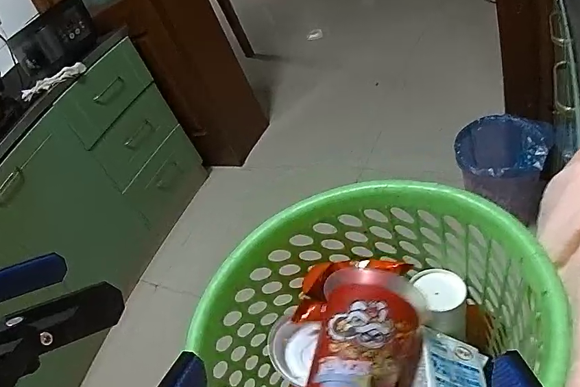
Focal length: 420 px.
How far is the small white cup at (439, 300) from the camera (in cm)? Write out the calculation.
True size ≈ 5.8 cm
Edges: (438, 332), (441, 268)
Size in pixels = √((441 − 438)² + (332 − 268)²) = 64 px
Depth = focal length × true size ÷ size in pixels = 420 × 5.8 ÷ 64 = 38.1 cm
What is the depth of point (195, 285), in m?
1.350
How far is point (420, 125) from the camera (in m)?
1.545
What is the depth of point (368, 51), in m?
2.067
